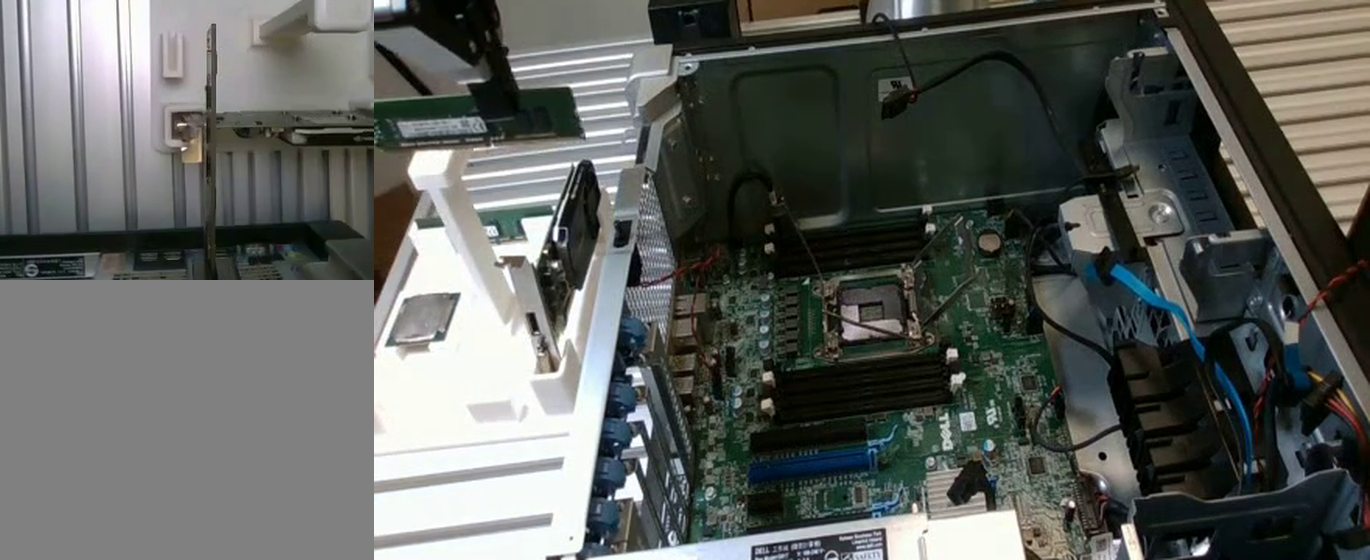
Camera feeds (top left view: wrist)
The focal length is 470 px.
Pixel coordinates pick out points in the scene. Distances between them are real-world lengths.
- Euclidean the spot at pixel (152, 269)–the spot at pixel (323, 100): 0.183 meters
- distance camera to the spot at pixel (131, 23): 0.363 meters
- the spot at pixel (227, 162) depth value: 0.382 meters
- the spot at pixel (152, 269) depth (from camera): 0.329 meters
